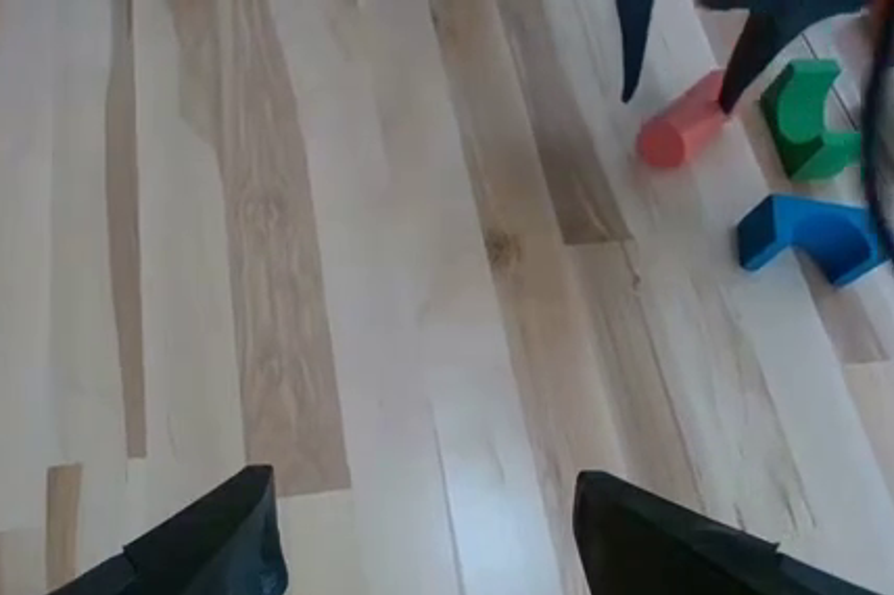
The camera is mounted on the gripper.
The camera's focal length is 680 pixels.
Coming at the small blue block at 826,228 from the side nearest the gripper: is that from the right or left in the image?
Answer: left
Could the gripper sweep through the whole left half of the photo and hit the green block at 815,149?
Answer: no
